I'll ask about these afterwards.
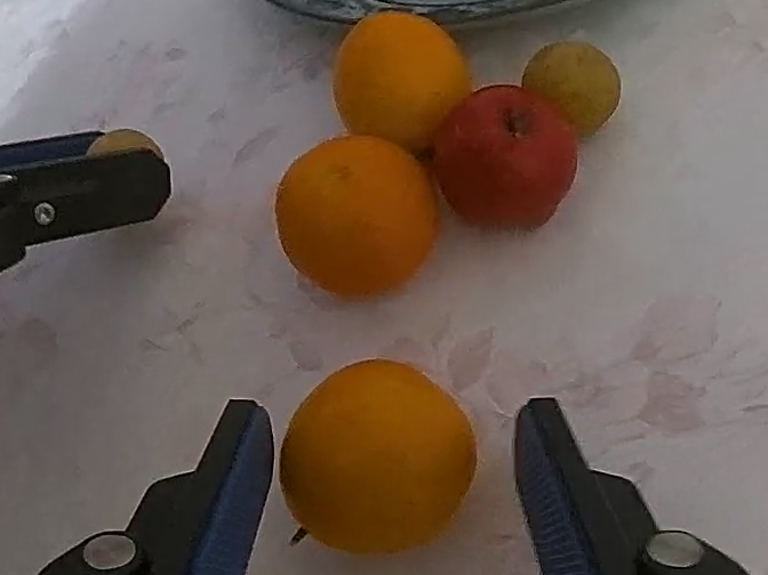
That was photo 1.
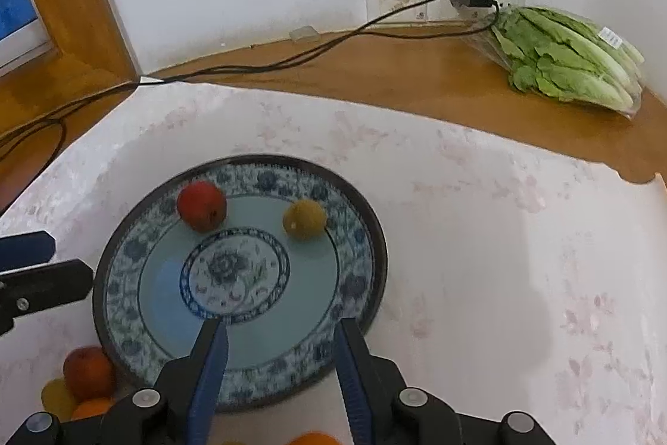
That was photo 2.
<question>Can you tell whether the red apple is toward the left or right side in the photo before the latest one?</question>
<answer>Right.</answer>
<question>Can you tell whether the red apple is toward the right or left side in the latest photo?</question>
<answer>Left.</answer>
